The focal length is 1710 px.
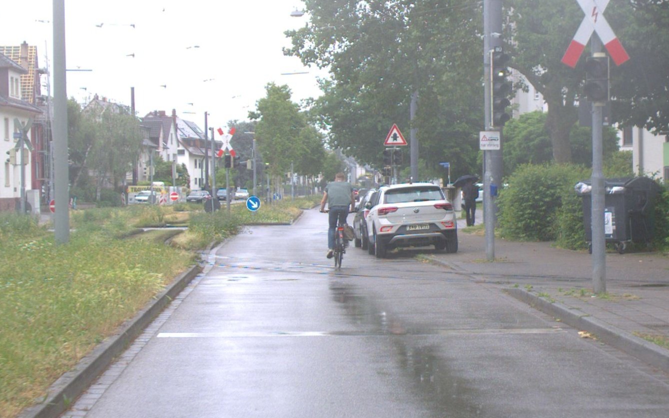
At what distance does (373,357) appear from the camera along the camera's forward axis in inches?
599

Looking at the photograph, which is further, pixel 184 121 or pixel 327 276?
pixel 184 121

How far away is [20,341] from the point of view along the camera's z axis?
13773 mm

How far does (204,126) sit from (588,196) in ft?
127

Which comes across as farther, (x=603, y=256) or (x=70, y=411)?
(x=603, y=256)

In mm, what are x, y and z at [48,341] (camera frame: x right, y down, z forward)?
(-2422, 1114, 14470)

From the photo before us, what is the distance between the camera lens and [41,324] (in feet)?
50.1

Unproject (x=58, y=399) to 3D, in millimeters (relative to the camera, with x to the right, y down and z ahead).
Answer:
(-1771, 1217, 10993)

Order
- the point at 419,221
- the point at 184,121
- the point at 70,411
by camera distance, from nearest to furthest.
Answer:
the point at 70,411
the point at 419,221
the point at 184,121

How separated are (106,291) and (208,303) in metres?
3.97

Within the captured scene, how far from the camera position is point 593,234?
34.9 metres

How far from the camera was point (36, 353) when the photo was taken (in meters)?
12.7

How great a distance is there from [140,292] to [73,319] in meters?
4.38

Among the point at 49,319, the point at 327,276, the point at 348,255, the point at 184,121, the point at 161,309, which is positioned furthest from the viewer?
the point at 184,121

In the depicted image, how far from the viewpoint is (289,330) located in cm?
1819

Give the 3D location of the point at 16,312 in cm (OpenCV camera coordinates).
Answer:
(-283, 92, 1520)

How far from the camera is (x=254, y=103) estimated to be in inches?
2846

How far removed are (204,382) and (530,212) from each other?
2976cm

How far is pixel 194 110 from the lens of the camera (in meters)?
72.3

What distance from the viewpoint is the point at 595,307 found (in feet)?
62.2

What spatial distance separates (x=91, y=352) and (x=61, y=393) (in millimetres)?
2246

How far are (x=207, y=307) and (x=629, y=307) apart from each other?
5311 mm

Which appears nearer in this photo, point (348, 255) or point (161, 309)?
point (161, 309)
